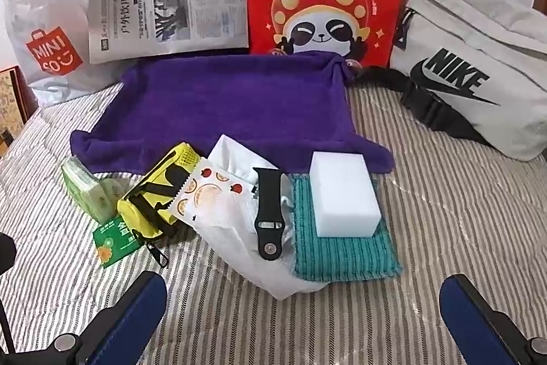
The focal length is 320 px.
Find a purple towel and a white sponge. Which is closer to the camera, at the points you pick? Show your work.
Purple towel: at (234, 103), depth ≈ 44.1 cm
White sponge: at (343, 192), depth ≈ 27.6 cm
Comparison: 27.6 < 44.1
Closer: white sponge
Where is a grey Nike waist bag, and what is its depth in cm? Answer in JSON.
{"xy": [506, 72], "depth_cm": 33.9}
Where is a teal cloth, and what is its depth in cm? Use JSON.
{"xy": [343, 245], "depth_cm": 27.4}
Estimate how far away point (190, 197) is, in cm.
28.0
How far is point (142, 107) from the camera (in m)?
0.43
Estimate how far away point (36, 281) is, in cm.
24.6
